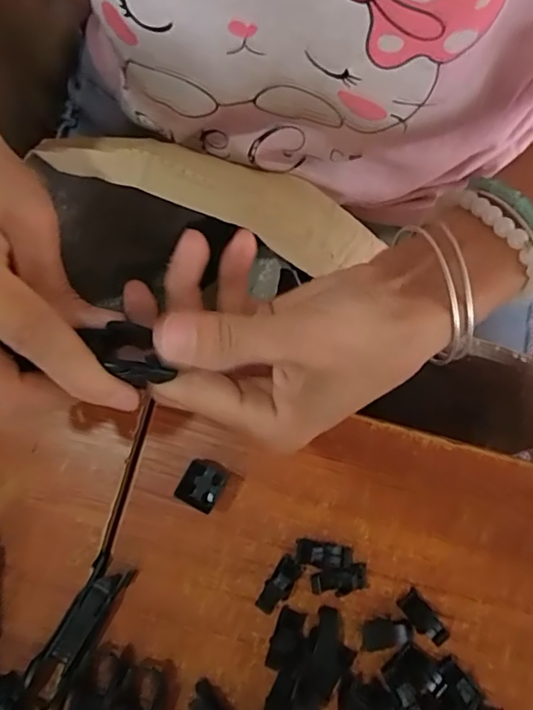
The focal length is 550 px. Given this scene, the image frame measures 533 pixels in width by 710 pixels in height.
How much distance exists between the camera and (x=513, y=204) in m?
0.221

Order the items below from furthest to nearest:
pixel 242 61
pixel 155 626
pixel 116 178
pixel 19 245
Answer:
1. pixel 116 178
2. pixel 155 626
3. pixel 242 61
4. pixel 19 245

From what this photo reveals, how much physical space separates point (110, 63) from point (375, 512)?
1.134ft

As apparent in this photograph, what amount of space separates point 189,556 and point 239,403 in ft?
0.365

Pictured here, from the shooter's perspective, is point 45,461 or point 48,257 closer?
point 48,257

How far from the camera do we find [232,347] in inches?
7.23

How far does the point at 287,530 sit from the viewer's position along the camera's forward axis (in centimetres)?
27.5

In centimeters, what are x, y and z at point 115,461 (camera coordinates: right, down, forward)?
(-7.6, 5.3, 28.1)

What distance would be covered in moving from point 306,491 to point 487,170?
269 mm

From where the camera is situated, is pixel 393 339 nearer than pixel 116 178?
Yes

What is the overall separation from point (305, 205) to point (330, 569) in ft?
0.619

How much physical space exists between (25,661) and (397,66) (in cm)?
31.3

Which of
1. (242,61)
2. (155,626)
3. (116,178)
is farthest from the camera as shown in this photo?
(116,178)

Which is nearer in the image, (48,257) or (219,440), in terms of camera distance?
(48,257)

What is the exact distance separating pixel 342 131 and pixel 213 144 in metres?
0.080

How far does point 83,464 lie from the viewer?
0.924ft

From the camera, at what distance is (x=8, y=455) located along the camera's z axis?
28.5 centimetres

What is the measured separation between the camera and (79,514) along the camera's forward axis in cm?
27.9

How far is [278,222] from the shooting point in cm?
28.9

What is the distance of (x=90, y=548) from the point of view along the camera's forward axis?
276 mm

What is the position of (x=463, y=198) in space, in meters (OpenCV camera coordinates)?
(0.083, -0.066, 0.230)

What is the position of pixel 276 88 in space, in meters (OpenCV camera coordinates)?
(0.005, -0.127, 0.260)

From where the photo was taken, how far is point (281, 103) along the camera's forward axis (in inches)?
10.72
